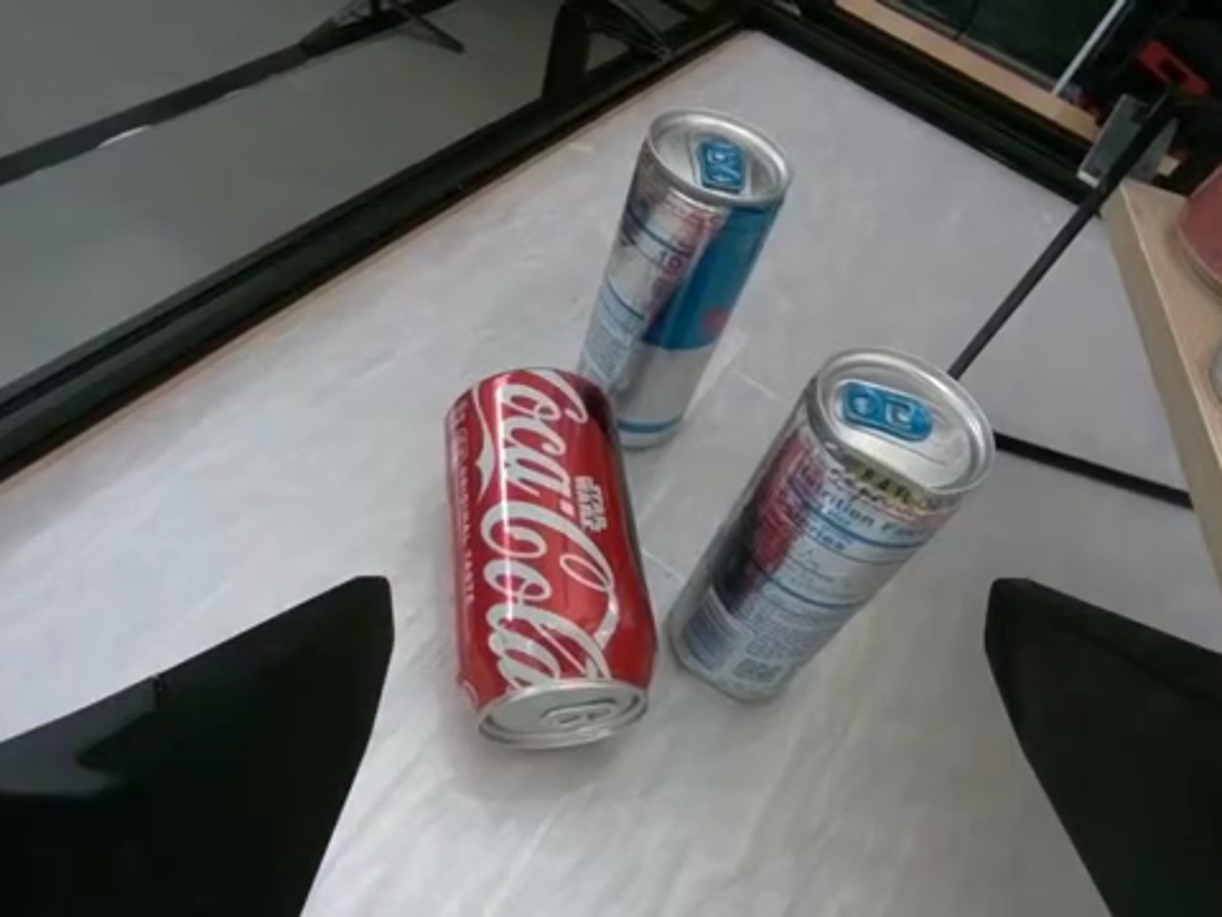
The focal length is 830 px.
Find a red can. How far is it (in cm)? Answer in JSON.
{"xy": [553, 607], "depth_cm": 24.1}
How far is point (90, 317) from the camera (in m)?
1.373
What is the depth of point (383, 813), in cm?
25.8
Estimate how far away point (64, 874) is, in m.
0.053
